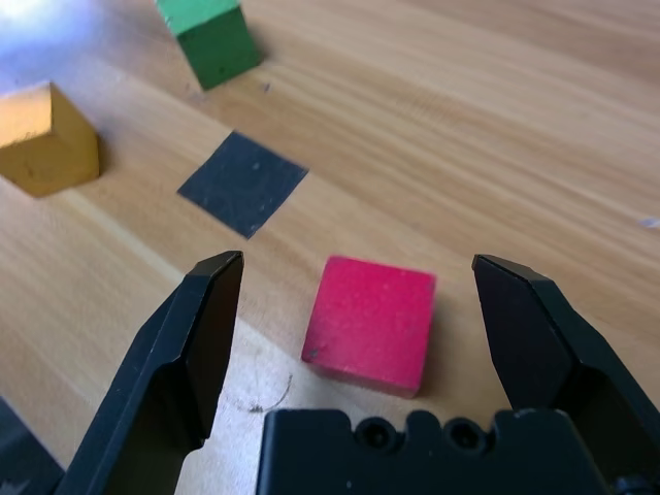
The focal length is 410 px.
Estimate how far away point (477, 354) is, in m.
0.163
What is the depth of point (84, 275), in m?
0.210
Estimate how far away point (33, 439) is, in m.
0.179
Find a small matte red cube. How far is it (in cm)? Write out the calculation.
Pixel: (369, 323)
Endpoints: (311, 314), (428, 337)
Span in pixels = √((428 - 311)² + (337 - 314)²) = 119 px
Real span ≈ 4.0 cm
Depth = focal length × real span / span in pixels = 410 × 4.0 / 119 = 13.8 cm
